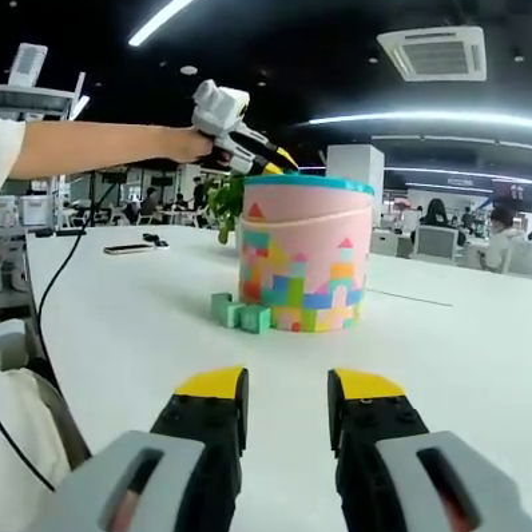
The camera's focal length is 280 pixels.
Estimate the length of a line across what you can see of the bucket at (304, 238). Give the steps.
Physical size ≈ 17.6 cm
Edges: (241, 247), (366, 259)
Size in pixels = √((366 − 241)² + (259 − 247)²) = 126 px
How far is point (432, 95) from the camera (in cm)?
288.5
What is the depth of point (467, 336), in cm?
33.4
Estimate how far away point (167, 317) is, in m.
0.37
